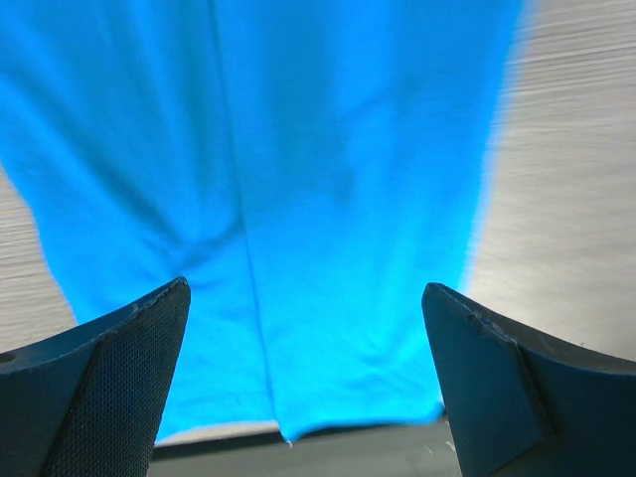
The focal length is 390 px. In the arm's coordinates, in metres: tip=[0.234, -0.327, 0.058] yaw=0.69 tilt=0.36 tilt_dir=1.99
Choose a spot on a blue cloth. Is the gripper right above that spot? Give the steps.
Blue cloth: pixel (279, 153)
Where the gripper would land: (301, 234)
Gap right in the picture ≈ -0.010 m
Gap up in the picture ≈ 0.040 m
Picture right, in the arm's axes = (cos(yaw), sin(yaw)) = (cos(0.69), sin(0.69)) = (0.771, 0.637)
Picture up, in the arm's axes = (-sin(yaw), cos(yaw)) = (-0.637, 0.771)
Move = gap right × picture right + gap up × picture up = -0.010 × (0.771, 0.637) + 0.040 × (-0.637, 0.771) = (-0.033, 0.024) m
Goal = tip + move = (0.234, -0.327) + (-0.033, 0.024) = (0.201, -0.303) m
Length of the move = √((-0.033)² + 0.024²) = 0.041 m
Lined up (within 0.02 m)? 0.041 ≥ 0.02, so no
